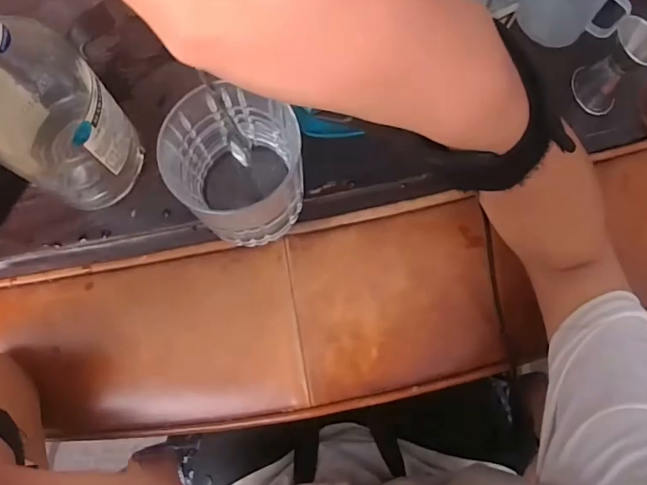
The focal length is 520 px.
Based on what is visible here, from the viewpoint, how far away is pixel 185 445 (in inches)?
24.00

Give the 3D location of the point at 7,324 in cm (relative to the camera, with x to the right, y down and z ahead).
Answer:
(-24.5, 7.3, 35.2)

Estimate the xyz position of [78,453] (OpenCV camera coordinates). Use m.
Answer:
(-0.498, 0.475, 0.965)

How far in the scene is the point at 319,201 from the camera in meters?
0.367

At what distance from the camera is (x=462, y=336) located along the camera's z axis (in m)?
0.360

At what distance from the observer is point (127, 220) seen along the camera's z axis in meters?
0.369

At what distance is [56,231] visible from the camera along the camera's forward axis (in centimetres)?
37.1

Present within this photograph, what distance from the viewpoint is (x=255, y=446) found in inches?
21.85

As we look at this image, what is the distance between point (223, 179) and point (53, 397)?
21.5 centimetres

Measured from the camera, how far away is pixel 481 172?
0.593 ft

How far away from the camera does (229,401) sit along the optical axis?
1.152 feet

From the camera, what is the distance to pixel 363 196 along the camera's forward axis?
368 millimetres

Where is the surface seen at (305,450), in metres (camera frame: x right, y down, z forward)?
(-0.011, 0.225, 0.530)
